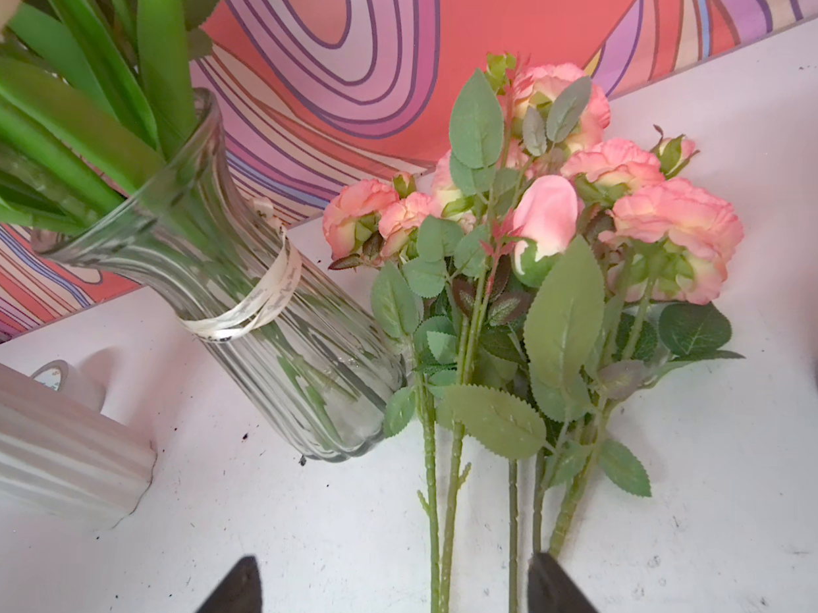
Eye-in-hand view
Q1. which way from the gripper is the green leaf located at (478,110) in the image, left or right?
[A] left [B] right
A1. [B] right

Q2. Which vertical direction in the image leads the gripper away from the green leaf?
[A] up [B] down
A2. [B] down

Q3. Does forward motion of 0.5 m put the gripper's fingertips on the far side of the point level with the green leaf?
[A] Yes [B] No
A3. [A] Yes

